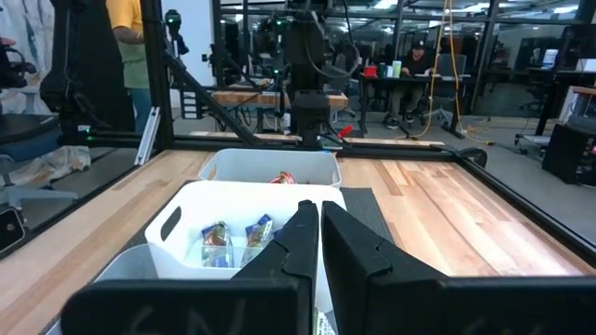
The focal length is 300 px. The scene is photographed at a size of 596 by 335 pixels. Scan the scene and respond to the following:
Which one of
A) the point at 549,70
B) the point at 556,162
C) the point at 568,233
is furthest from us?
the point at 549,70

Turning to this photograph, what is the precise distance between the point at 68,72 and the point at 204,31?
103.96 inches

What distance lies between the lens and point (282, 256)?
0.218 feet

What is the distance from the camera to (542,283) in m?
0.036

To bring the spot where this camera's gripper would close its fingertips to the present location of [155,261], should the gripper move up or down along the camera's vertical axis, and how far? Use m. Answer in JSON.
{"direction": "down", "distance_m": 0.068}

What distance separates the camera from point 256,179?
0.530 m

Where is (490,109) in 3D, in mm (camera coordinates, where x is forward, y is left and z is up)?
(4406, -2821, 856)

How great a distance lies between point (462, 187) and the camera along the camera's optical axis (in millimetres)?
600

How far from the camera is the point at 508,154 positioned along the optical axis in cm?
352.1

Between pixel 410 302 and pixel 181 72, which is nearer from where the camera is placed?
pixel 410 302

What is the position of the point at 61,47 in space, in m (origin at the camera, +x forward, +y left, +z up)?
(0.691, 0.544, 0.276)

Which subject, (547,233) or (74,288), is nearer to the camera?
(74,288)

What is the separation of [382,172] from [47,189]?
2369 mm

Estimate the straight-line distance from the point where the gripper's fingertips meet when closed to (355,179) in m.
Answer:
0.527

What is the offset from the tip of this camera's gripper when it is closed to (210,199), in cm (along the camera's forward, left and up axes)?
(28.2, 12.3, -2.3)

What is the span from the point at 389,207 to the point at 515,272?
0.631 feet

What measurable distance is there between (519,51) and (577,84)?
1.052 m

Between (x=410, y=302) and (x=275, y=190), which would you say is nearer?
(x=410, y=302)

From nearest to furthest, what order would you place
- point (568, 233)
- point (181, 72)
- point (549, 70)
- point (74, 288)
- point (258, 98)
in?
1. point (74, 288)
2. point (568, 233)
3. point (181, 72)
4. point (258, 98)
5. point (549, 70)

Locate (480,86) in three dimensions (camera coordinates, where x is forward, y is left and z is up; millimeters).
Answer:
(4292, -2601, 1166)

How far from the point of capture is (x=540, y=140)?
3557 mm

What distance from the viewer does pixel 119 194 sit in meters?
0.521

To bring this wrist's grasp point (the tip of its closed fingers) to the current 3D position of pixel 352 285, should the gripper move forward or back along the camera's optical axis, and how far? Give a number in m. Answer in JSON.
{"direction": "back", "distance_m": 0.037}

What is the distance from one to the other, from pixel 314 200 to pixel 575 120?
3.910m

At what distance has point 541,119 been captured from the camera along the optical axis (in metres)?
3.630

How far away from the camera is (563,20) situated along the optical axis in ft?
12.349

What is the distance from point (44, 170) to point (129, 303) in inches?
122.70
